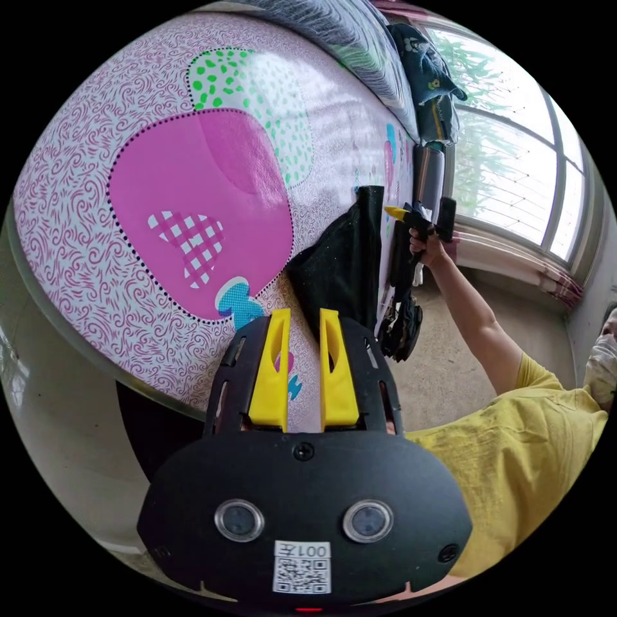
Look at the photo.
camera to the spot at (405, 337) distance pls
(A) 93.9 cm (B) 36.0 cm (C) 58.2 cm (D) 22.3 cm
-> (A)
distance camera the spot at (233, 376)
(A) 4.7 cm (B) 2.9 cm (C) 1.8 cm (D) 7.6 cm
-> (D)
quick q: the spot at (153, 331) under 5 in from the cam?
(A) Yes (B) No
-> (A)
